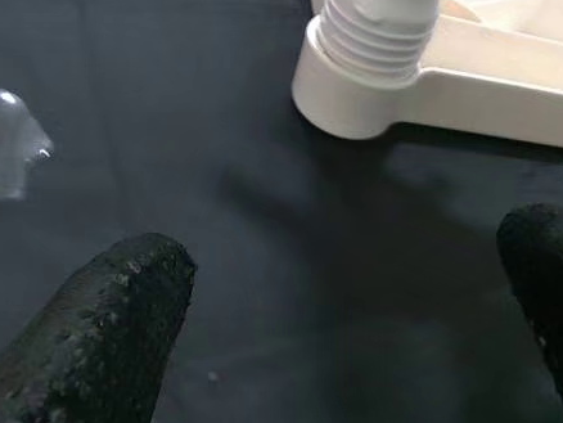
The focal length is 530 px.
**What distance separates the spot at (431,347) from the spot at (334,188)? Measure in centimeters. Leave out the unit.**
8.1

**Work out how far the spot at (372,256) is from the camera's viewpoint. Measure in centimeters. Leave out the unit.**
22.0

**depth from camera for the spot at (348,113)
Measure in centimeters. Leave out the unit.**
24.8

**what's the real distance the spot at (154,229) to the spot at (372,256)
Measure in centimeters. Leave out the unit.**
8.9

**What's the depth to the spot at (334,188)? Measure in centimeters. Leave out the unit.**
23.7

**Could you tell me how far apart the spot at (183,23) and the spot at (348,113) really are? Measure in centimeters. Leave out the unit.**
10.6

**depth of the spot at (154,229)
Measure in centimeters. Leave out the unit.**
20.1

